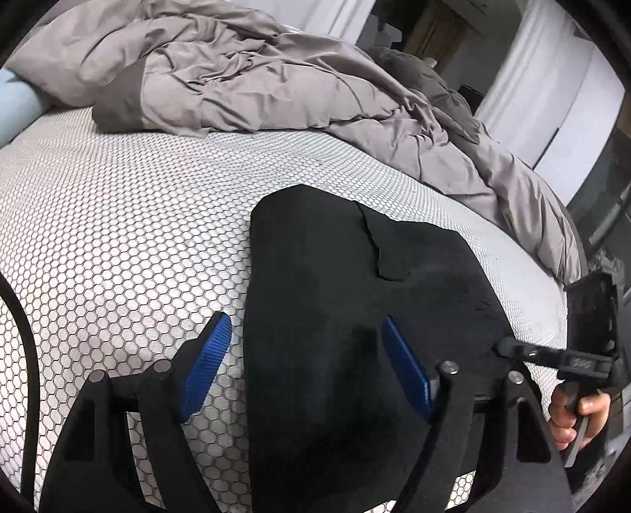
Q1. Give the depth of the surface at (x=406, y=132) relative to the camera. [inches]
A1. roughly 20.3 in

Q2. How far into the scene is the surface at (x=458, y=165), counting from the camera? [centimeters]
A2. roughly 53.0 cm

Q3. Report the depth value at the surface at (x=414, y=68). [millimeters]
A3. roughly 558 mm

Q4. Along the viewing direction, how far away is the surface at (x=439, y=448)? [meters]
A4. roughly 0.042 m

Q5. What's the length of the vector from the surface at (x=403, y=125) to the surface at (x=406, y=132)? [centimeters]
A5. roughly 1.8 cm

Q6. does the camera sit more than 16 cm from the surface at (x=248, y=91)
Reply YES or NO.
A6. YES

